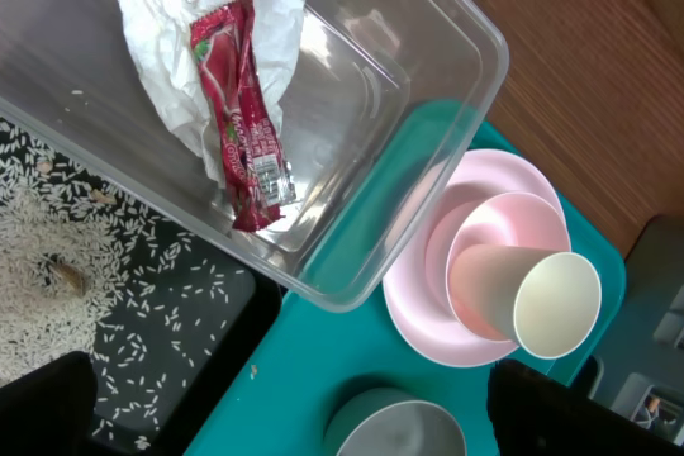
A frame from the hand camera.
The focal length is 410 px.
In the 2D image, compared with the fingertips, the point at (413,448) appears lower.
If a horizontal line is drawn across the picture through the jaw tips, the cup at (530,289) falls above it.
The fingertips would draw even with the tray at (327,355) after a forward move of 189 millimetres.
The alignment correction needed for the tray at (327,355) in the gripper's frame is 28 millimetres right and 171 millimetres down.
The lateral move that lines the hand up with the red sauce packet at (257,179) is 24 millimetres left.
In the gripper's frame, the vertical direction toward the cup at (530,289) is down.
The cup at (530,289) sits 240 millimetres from the gripper's fingertips.
